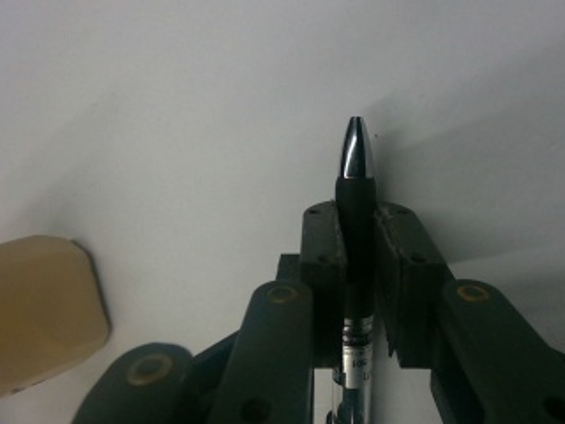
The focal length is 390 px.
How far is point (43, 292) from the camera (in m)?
0.17
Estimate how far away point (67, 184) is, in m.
0.20
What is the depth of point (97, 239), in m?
0.19
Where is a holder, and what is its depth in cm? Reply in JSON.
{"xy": [20, 318], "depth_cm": 16.0}
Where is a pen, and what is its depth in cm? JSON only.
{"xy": [355, 189], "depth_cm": 9.1}
